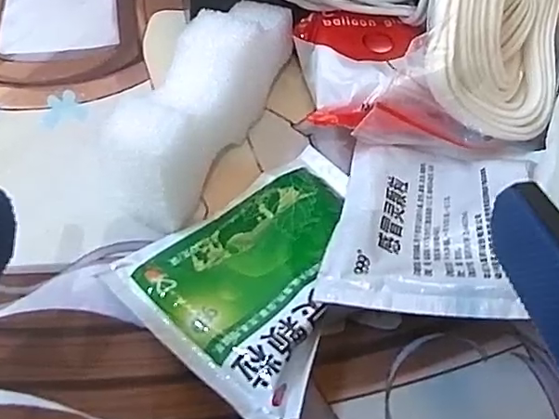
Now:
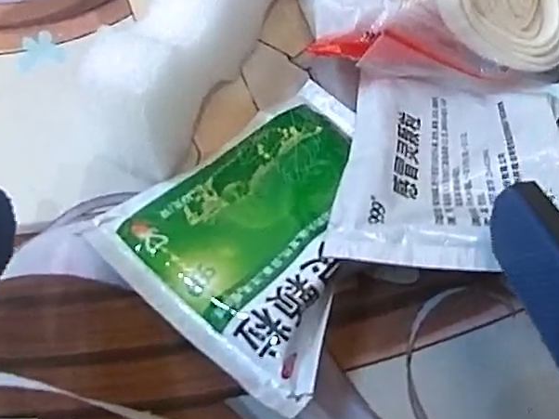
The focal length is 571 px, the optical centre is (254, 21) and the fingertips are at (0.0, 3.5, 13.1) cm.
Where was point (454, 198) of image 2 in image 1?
[432, 253]
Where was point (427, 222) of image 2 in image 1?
[407, 273]
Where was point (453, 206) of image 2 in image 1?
[431, 260]
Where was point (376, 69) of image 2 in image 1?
[369, 137]
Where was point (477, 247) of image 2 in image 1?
[452, 295]
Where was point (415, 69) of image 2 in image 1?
[405, 138]
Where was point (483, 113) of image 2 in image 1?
[466, 178]
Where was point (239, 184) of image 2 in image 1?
[241, 237]
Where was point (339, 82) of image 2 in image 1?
[336, 148]
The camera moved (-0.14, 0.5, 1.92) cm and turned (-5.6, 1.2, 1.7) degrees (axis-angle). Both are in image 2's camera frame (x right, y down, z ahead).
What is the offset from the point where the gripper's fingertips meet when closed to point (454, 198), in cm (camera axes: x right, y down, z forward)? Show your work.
In image 1: (432, 253)
Lens distortion: too large to triangulate
Depth ≈ 13.2 cm
Right of the camera ≈ 5.0 cm
Down from the camera ≈ 4.4 cm
From the fingertips = (right, down, depth) - fingertips = (5.0, 4.4, 13.2) - (0.0, 3.5, 13.1) = (5.0, 0.9, 0.1) cm
Between the fingers? no
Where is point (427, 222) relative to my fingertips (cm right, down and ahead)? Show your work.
In image 1: (407, 273)
Lens distortion: too large to triangulate
Depth ≈ 12.0 cm
Right of the camera ≈ 3.9 cm
Down from the camera ≈ 4.6 cm
From the fingertips = (right, down, depth) - fingertips = (3.9, 4.6, 12.0) - (0.0, 3.5, 13.1) = (3.9, 1.1, -1.1) cm
Between the fingers? maybe
